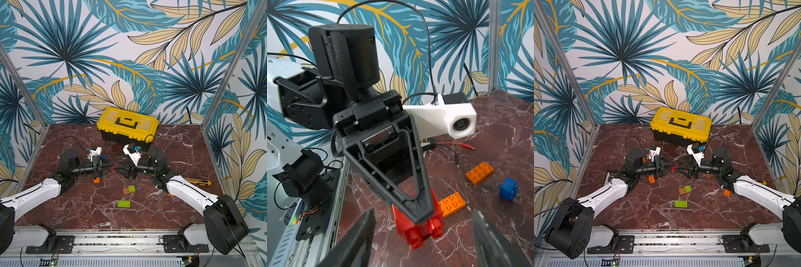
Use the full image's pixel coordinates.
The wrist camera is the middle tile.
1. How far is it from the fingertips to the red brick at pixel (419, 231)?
2.9 cm
